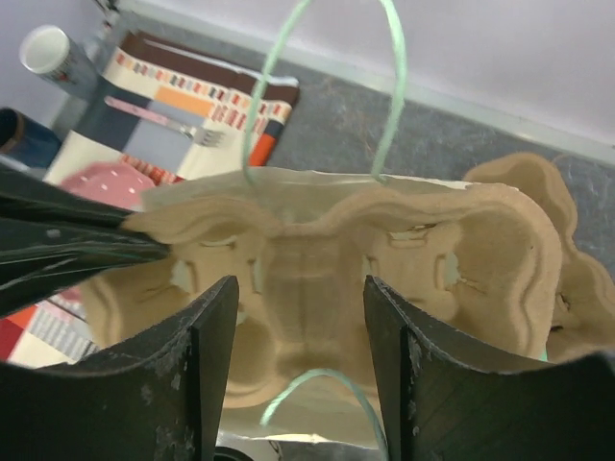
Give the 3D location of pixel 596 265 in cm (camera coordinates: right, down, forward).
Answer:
(28.0, 3.3, 35.9)

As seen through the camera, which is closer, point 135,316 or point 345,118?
point 135,316

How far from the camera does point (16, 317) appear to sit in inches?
20.17

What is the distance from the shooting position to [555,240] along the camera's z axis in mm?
161

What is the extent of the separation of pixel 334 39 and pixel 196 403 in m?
0.51

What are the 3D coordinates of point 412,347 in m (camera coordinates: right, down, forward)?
(0.024, 0.026, 0.083)

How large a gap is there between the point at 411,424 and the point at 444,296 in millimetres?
127

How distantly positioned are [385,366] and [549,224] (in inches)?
4.12

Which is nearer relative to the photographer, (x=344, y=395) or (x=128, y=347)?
(x=128, y=347)

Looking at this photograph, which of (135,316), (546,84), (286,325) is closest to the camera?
(286,325)

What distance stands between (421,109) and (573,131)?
0.18 metres

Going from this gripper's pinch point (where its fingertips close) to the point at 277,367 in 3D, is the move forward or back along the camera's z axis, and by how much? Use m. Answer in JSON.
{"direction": "forward", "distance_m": 0.024}

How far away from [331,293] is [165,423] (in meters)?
0.10

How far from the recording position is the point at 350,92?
19.84 inches

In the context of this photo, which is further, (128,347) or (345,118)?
(345,118)

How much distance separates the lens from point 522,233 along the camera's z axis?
16.3 centimetres

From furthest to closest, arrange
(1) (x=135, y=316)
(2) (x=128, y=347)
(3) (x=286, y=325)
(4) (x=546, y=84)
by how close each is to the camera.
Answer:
(4) (x=546, y=84) → (1) (x=135, y=316) → (3) (x=286, y=325) → (2) (x=128, y=347)

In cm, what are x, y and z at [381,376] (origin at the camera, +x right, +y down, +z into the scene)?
(2.3, 4.5, 11.5)

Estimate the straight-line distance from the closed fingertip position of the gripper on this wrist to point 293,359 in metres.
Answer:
0.04

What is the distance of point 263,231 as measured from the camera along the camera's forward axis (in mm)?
155

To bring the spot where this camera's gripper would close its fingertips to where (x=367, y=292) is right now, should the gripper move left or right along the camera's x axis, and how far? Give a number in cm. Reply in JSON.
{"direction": "right", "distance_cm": 2.5}

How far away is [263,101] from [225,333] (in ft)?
1.49

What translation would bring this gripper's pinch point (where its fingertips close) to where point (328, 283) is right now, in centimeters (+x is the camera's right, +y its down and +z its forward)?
(1.1, 0.1, 0.8)

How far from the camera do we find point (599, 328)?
1.187 ft

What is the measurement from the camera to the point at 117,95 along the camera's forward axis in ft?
1.85

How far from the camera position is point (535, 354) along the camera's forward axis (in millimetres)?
166

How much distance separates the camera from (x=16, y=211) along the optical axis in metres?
0.13
